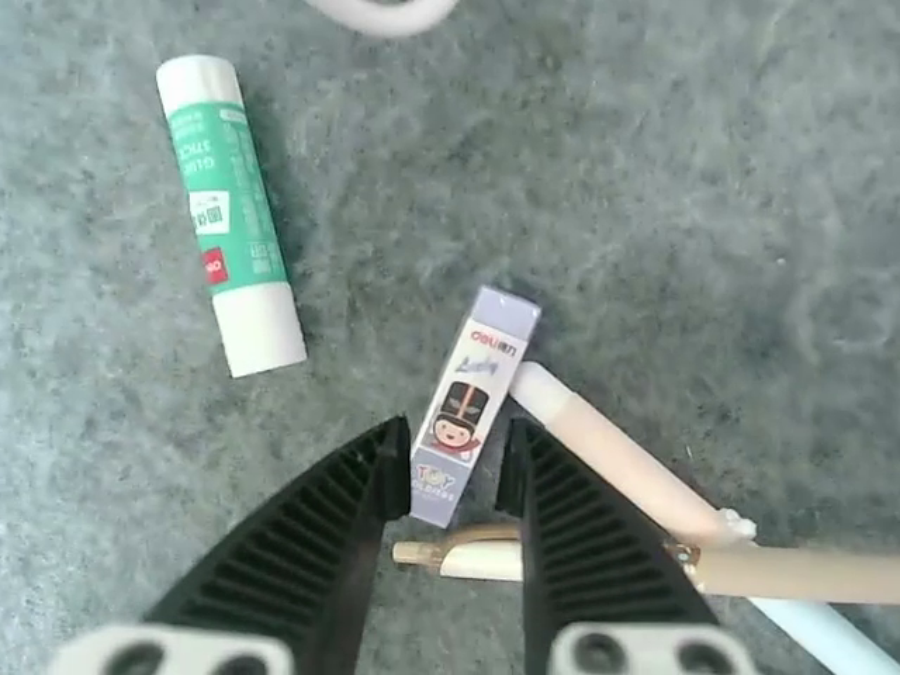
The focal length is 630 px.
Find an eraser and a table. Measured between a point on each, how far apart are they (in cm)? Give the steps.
Eraser: pixel (476, 370), depth ≈ 15.2 cm
Table: pixel (733, 211), depth ≈ 15.8 cm
Offset across the image ≈ 7.5 cm
Depth offset = 15.8 − 15.2 = 0.6 cm
Distance = √(offset across the image² + depth offset²) = √(7.5² + 0.6²) = 7.5 cm
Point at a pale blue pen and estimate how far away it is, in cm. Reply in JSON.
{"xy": [823, 636], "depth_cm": 15.5}
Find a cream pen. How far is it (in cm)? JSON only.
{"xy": [605, 449], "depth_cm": 15.7}
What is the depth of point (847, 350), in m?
0.156
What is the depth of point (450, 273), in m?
0.168
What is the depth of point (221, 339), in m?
0.178
